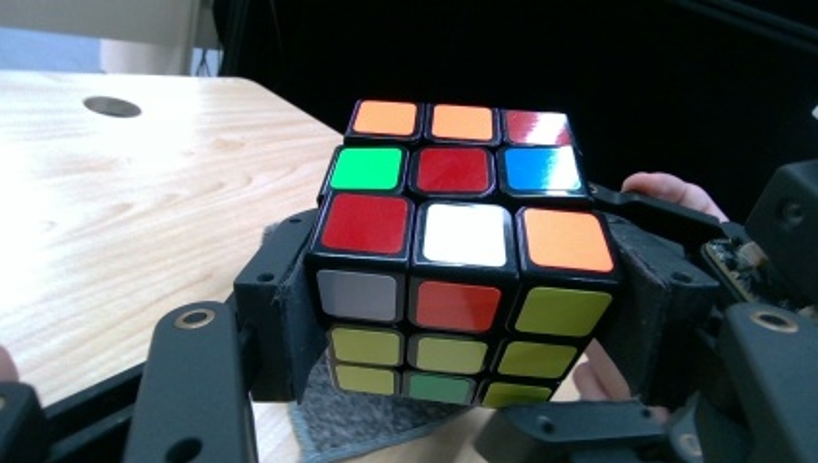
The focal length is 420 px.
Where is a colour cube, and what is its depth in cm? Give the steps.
Position in the image: (462, 265)
Opposite edges: (310, 242), (618, 267)
Size in pixels = √((618 - 310)² + (267 - 242)²) = 309 px
Real size ≈ 6.0 cm
Distance from the camera = focal length · real size / size in pixels = 420 · 6.0 / 309 = 8.2 cm
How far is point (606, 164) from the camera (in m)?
0.98
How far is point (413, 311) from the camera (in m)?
0.09
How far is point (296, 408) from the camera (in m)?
0.22
